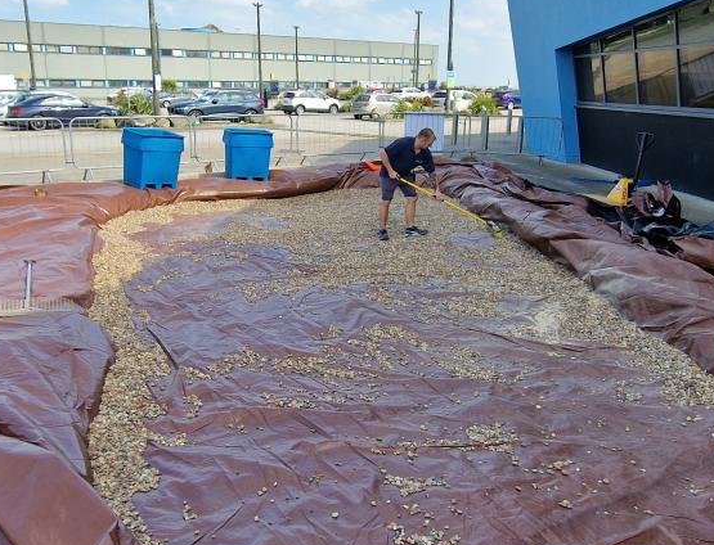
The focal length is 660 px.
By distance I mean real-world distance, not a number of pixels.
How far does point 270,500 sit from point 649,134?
9.50 metres

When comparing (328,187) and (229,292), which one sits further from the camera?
(328,187)

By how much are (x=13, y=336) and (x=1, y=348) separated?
30 centimetres

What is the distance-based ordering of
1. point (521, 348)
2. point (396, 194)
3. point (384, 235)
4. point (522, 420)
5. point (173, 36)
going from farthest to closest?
1. point (173, 36)
2. point (396, 194)
3. point (384, 235)
4. point (521, 348)
5. point (522, 420)

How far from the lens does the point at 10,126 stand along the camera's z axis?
26.5 meters

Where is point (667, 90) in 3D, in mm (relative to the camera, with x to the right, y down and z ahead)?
(5265, -3091, 11074)

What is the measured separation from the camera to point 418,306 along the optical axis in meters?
5.86

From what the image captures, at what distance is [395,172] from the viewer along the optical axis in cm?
828

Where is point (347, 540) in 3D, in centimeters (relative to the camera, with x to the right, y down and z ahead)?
(-4, 115, 284)

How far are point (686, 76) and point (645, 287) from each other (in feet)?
20.9

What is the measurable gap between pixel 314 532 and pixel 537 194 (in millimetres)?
8094

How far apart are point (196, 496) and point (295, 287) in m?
3.29

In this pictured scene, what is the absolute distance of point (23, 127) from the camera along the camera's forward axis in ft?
84.9

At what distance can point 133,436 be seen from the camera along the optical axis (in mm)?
3634

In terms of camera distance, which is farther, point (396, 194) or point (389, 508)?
point (396, 194)

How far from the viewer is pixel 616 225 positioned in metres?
8.01

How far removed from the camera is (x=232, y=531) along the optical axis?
2.87 metres

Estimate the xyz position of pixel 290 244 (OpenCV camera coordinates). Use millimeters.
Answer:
(-802, -333, 8025)

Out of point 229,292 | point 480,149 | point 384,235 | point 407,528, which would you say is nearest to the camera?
point 407,528

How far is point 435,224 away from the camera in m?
9.25

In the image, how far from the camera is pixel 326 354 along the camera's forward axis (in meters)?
4.81

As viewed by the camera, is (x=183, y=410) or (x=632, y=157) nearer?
(x=183, y=410)

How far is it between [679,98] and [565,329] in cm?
714
